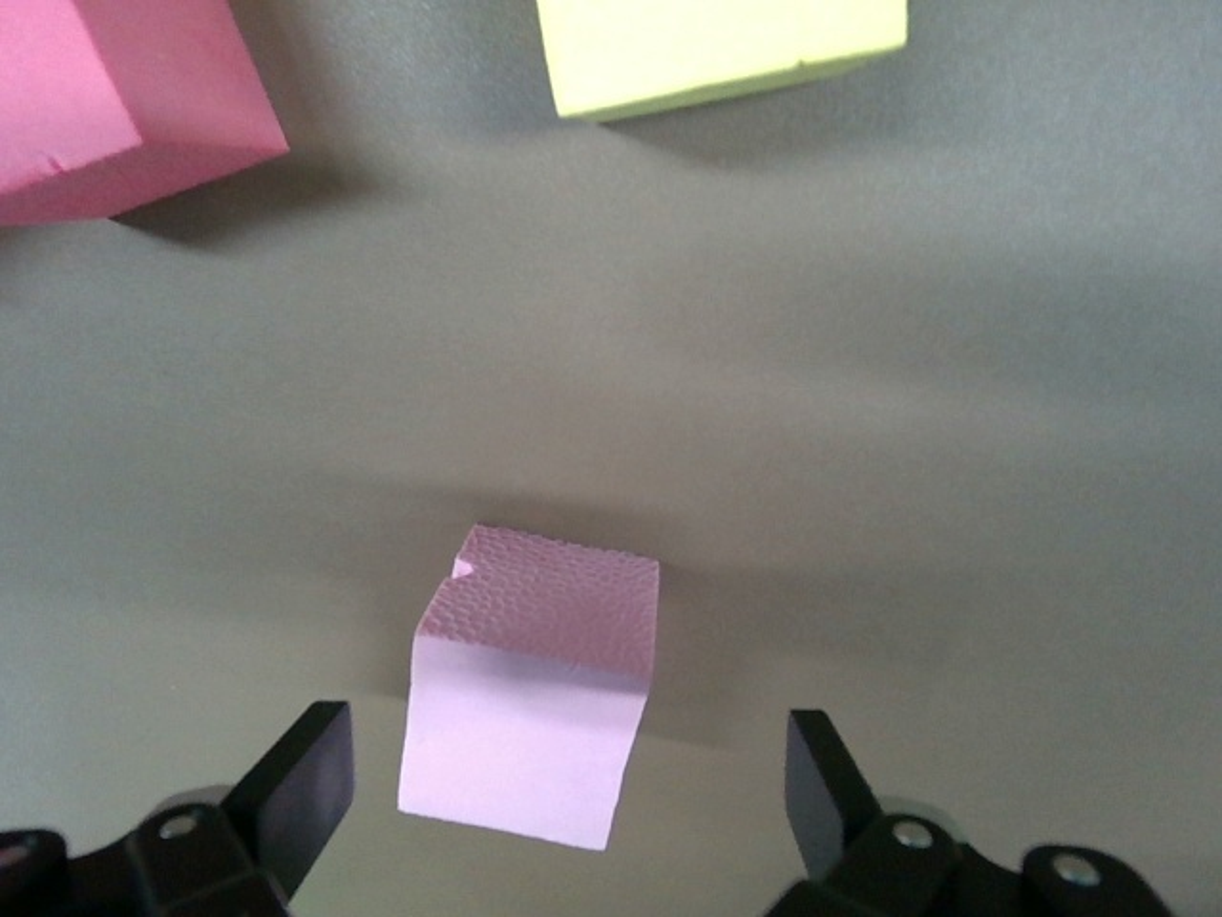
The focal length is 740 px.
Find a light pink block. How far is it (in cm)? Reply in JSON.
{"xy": [531, 650], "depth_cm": 18.2}
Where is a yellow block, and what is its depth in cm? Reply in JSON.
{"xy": [625, 58], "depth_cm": 12.4}
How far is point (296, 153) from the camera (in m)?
0.20
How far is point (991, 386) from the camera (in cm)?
20.4
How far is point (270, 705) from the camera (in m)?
0.27
